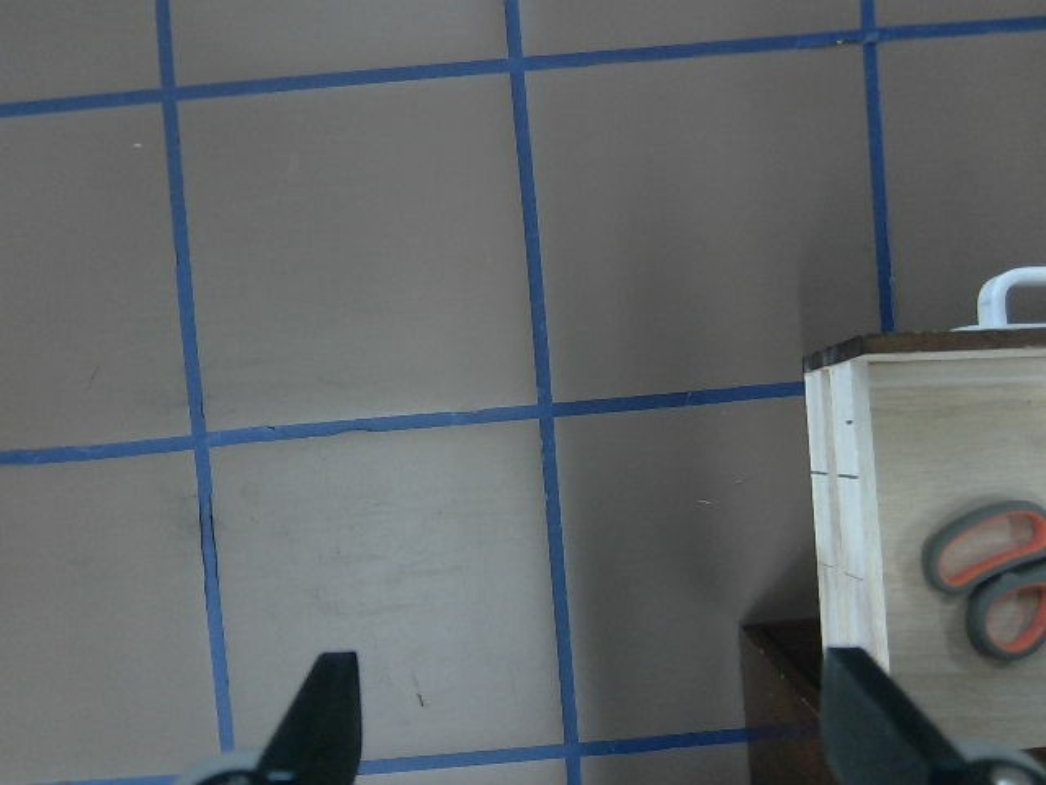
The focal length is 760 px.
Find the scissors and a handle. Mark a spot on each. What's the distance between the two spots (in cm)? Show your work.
Scissors: pixel (989, 555), depth ≈ 40.3 cm
Handle: pixel (992, 318), depth ≈ 38.0 cm
Gap across the image ≈ 12.5 cm
Depth gap = 40.3 - 38.0 = 2.3 cm
Distance = sqrt(gap across the image^2 + depth gap^2) = sqrt(12.5^2 + 2.3^2) = 12.7 cm
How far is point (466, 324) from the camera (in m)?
0.525
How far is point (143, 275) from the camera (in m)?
0.524
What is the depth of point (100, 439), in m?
0.525
